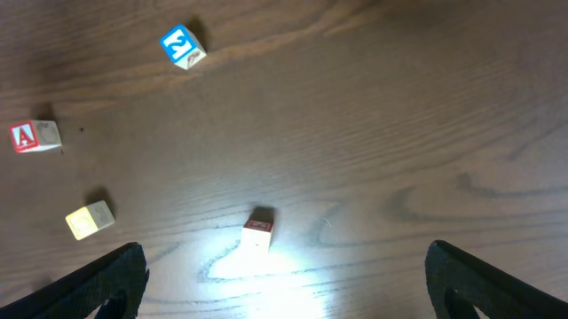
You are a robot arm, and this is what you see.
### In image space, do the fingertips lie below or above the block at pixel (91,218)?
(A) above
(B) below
(B) below

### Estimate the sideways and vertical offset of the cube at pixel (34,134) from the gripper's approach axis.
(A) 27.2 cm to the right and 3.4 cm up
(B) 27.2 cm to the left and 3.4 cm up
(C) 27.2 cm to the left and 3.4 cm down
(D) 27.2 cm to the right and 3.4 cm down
(C) 27.2 cm to the left and 3.4 cm down

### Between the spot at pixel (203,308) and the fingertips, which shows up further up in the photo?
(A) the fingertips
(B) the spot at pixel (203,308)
(A) the fingertips

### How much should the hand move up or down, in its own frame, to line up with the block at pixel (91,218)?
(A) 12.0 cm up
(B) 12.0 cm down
(B) 12.0 cm down

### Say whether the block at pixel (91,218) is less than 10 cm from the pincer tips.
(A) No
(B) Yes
(A) No

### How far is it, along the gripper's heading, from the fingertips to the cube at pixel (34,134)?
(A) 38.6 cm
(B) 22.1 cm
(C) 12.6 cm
(B) 22.1 cm

